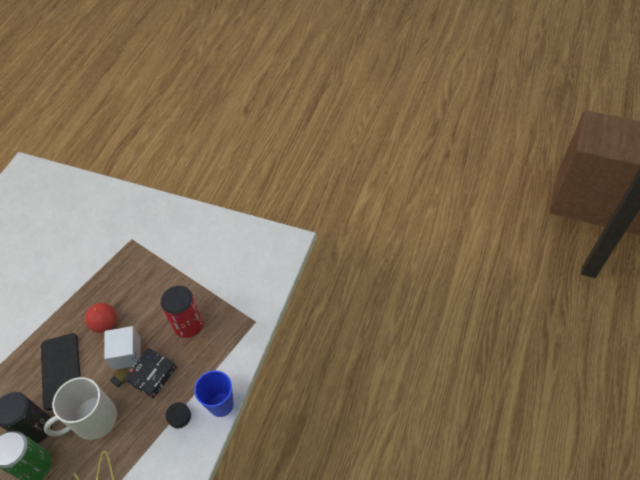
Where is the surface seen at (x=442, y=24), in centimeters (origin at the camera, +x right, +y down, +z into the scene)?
(57.7, -101.4, 294.8)

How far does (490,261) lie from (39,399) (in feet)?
4.977

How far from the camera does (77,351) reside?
4.405ft

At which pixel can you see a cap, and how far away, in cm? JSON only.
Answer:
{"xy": [178, 415], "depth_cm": 124.4}

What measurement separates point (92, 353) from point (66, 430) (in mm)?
177

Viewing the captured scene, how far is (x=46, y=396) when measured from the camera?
4.225ft

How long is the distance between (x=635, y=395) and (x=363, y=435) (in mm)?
846

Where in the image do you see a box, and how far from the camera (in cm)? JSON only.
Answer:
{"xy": [150, 373], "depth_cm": 128.6}

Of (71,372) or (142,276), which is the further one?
(142,276)

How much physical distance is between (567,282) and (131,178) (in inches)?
66.15

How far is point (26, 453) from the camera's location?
3.672 ft

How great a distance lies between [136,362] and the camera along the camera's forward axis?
1.301m

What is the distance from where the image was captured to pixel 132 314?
1396 millimetres

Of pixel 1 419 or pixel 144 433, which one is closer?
pixel 1 419

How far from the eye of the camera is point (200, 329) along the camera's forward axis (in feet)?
4.461

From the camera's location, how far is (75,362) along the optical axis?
1328mm

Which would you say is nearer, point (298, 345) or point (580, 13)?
point (298, 345)

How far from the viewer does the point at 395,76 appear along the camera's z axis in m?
2.761

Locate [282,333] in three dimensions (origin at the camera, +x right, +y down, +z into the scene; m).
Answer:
(-0.125, 0.311, 2.084)
